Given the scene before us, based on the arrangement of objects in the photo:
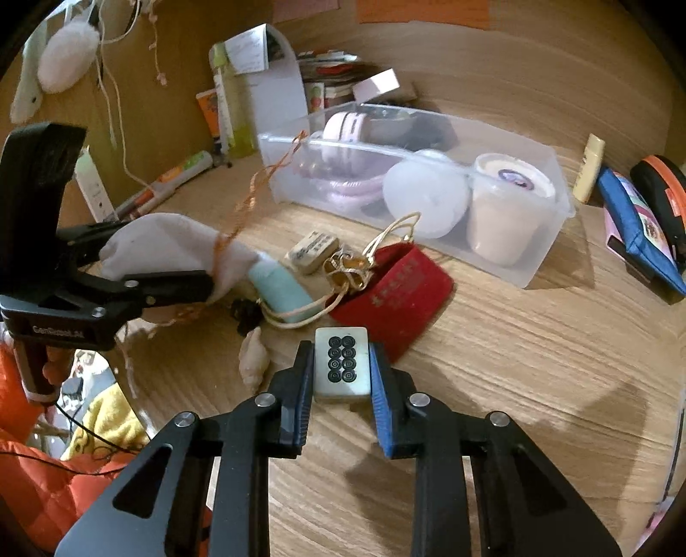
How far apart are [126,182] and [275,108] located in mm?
283

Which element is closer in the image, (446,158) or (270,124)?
(446,158)

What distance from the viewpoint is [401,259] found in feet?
0.542

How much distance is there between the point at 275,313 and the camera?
0.153 meters

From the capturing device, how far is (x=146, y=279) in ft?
0.359

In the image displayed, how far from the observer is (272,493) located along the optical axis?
0.094m

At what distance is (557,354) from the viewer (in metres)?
0.124

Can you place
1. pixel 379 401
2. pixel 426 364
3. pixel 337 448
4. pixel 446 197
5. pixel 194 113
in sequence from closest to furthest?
pixel 379 401
pixel 337 448
pixel 426 364
pixel 446 197
pixel 194 113

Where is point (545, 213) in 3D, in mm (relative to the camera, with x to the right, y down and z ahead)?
(122, -42, 118)

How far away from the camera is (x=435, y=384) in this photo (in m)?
0.128

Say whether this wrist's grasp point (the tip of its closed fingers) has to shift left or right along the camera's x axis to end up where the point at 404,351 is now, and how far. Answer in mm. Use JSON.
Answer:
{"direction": "right", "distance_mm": 35}

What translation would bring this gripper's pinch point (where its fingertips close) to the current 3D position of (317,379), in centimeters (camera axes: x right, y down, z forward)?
(-1.0, 0.4, -2.3)

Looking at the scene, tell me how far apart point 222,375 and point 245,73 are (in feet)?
1.439

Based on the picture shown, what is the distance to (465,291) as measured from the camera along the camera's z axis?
0.168 meters

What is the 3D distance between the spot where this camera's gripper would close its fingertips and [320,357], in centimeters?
2.0

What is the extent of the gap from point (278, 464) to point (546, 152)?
1.147 ft

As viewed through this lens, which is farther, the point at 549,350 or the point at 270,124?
the point at 270,124

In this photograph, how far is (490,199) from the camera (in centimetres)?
13.9

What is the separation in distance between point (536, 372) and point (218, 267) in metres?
0.199

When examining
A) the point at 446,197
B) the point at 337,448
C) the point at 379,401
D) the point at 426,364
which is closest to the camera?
the point at 379,401

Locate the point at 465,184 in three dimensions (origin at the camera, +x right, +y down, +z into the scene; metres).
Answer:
(0.079, -0.063, 0.143)

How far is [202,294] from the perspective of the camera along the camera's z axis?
0.135 meters

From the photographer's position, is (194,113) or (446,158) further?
(194,113)

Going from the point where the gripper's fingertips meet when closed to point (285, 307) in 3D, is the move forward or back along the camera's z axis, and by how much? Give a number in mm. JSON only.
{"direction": "forward", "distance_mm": 28}

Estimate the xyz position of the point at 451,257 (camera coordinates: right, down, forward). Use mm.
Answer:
(87, -20, 191)

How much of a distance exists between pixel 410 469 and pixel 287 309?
0.112 meters

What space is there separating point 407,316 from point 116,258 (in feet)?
0.546
